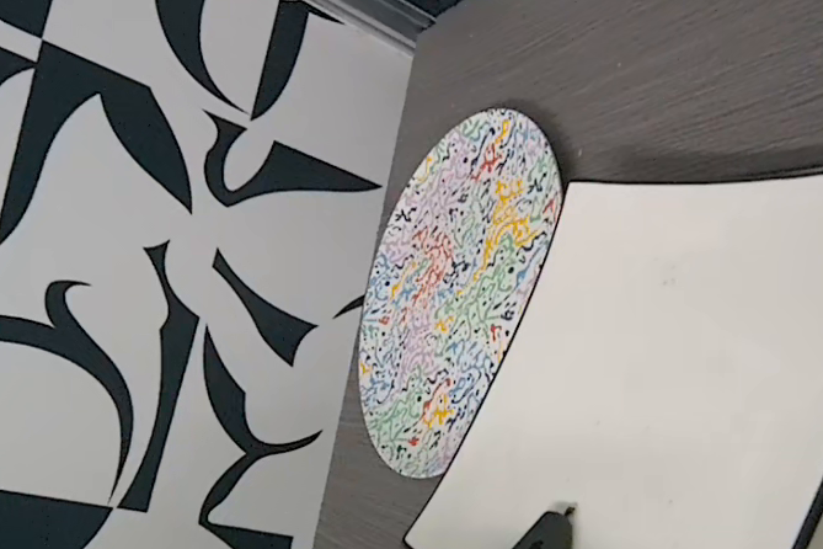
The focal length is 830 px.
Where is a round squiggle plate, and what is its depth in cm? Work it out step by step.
Location: (466, 232)
Endpoints: (377, 453), (518, 112)
Apparent size = sqrt((518 - 377)**2 + (453 - 112)**2) = 369 px
Real size ~ 25.7 cm
Distance from the camera = focal length * real size / apparent size = 830 * 25.7 / 369 = 57.8 cm
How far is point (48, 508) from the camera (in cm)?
65.8
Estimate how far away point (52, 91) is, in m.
0.652
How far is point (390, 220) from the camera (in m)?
0.703
